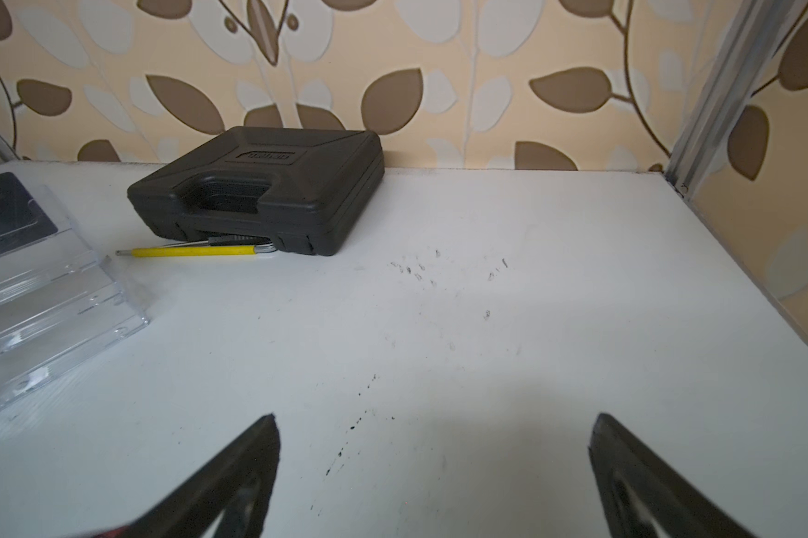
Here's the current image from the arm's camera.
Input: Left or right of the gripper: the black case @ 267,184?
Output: Left.
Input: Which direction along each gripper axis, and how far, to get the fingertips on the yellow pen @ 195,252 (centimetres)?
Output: Left: 26.0 cm, down: 5.8 cm and forward: 24.4 cm.
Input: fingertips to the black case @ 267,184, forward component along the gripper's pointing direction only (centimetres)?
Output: 26.8 cm.
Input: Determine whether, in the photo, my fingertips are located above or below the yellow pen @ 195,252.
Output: Below.
